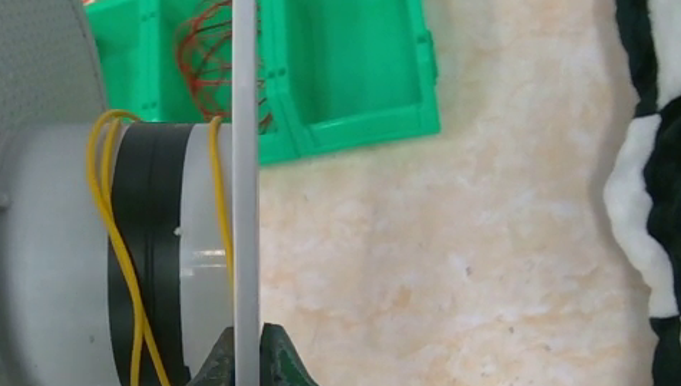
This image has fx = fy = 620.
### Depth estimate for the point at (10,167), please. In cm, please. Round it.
about 16 cm

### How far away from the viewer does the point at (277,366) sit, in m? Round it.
about 0.11 m

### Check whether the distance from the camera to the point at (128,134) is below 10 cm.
no

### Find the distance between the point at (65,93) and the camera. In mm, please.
about 192 mm

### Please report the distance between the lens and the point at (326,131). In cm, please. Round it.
about 53 cm

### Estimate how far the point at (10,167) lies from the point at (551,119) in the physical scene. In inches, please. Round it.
about 18 in

